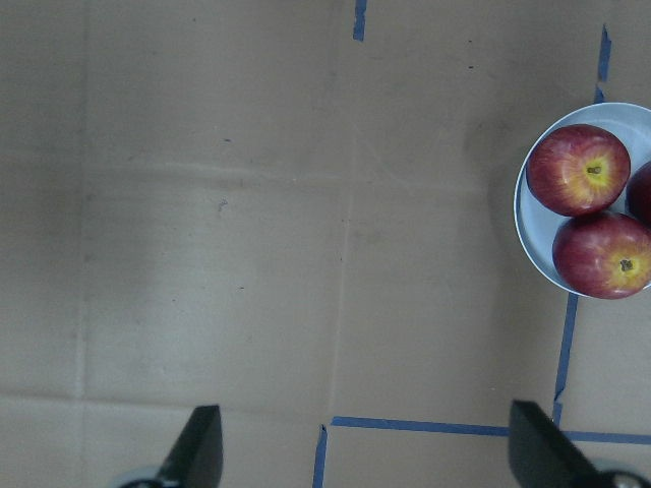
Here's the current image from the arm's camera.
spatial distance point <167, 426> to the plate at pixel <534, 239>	40.5 centimetres
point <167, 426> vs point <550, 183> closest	point <550, 183>
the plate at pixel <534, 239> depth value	45.8 centimetres
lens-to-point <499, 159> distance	45.7 centimetres
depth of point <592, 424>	48.6 centimetres
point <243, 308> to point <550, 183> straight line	30.1 centimetres
